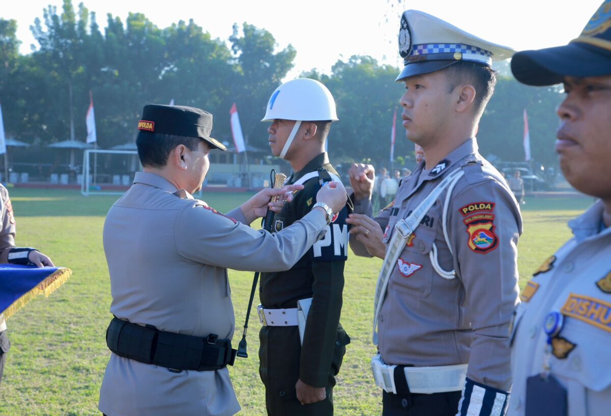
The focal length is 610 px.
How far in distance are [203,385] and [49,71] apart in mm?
50892

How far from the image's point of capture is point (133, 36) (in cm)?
4981

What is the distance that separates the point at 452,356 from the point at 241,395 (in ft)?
11.0

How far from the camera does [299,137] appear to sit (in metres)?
3.67

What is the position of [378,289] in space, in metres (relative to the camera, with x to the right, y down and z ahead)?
(0.31, 0.34, 2.57)

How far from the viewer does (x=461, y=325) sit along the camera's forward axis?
2314 millimetres

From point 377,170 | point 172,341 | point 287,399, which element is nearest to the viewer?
point 172,341

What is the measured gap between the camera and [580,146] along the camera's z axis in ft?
4.70

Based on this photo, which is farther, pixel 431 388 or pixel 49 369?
pixel 49 369

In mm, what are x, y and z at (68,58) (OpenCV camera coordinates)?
(-18792, -11834, 48125)

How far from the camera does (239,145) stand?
3347cm

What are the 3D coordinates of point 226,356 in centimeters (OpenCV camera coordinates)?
(-37, 70, 286)

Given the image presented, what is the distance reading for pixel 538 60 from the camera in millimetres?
1449

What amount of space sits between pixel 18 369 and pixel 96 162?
151ft

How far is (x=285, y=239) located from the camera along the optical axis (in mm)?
2842

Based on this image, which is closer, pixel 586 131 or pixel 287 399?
pixel 586 131

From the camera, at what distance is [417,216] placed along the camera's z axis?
2375 millimetres

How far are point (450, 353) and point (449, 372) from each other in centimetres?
8

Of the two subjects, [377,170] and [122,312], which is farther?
[377,170]

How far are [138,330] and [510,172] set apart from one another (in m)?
43.0

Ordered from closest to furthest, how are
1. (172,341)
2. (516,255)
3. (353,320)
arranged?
(516,255) < (172,341) < (353,320)

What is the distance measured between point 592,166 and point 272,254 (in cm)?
163

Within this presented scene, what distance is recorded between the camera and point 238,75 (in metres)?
51.0
